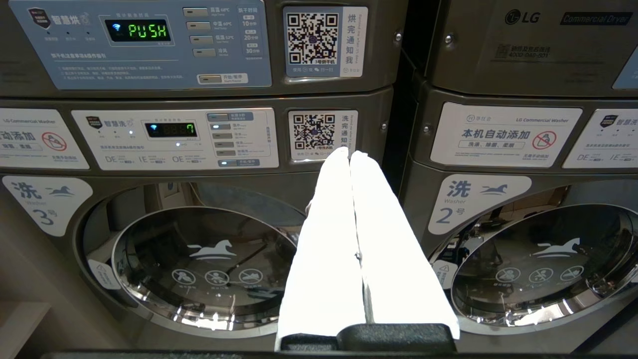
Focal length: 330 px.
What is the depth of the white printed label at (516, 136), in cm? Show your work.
Actual span ≈ 19.2 cm
Opposite edges: (436, 133), (566, 139)
Span in the image = √((566 − 436)² + (139 − 133)²) = 130 px
Depth = focal length × actual span / span in the image = 330 × 19.2 / 130 = 48.7 cm
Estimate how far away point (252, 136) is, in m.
0.48
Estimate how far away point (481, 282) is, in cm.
76.4
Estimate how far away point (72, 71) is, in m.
0.41
